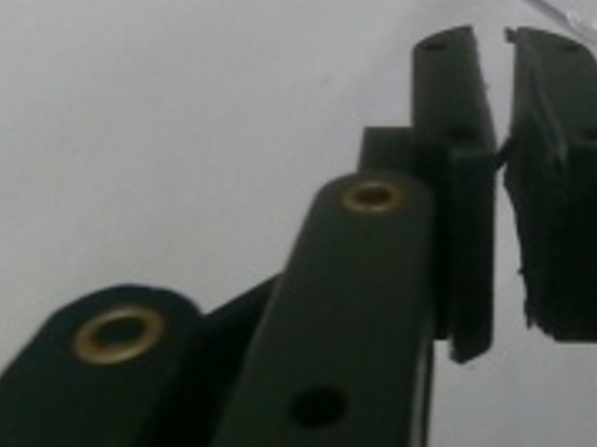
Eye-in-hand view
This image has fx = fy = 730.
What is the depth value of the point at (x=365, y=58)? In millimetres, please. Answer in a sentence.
I'd say 193 millimeters.
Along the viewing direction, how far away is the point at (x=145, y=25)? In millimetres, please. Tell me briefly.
Approximately 208 millimeters.
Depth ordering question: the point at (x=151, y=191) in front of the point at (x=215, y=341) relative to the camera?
nope
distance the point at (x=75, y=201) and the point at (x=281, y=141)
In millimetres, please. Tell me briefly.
Roughly 51 millimeters in a straight line.
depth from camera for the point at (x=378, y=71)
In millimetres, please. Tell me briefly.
Close to 191 millimeters.
